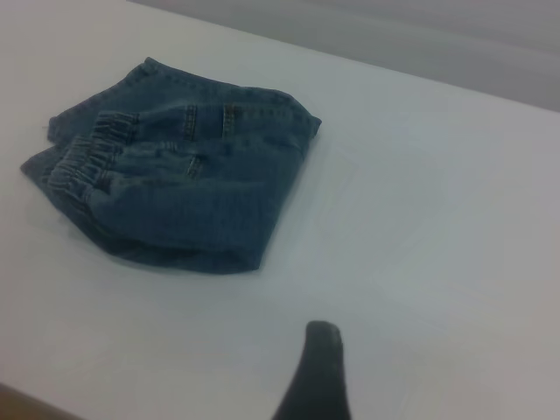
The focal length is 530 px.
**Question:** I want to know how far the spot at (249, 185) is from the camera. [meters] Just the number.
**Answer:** 0.553

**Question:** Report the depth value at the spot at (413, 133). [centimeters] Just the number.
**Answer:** 66.8

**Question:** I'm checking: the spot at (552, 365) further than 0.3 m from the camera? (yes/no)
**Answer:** yes

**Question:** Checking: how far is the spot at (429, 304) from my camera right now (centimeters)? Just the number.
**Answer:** 50.9

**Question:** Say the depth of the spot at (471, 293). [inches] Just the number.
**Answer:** 20.4

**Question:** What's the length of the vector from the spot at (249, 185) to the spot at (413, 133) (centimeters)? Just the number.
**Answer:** 24.1

